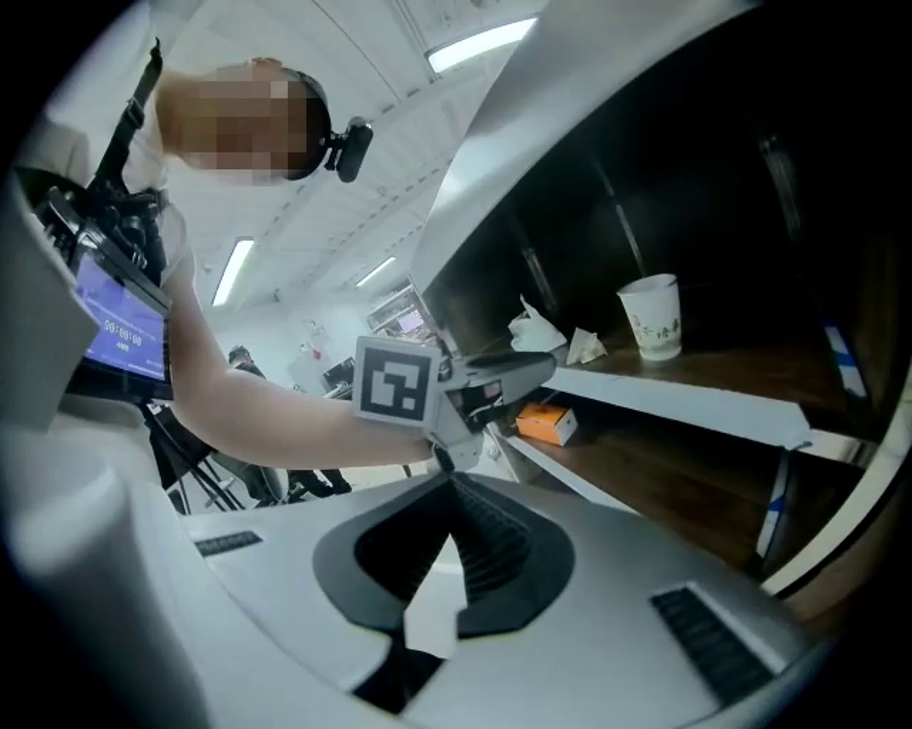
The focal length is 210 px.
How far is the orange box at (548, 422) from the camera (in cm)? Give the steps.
Real size ≈ 16.9 cm
Edge pixels: (518, 415), (575, 430)
Size in pixels = √((575 - 518)² + (430 - 415)²) = 59 px
Depth = focal length · real size / size in pixels = 210 · 16.9 / 59 = 60.2 cm
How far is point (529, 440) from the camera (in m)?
0.594
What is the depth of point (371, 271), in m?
3.869
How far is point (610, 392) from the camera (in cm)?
22.7
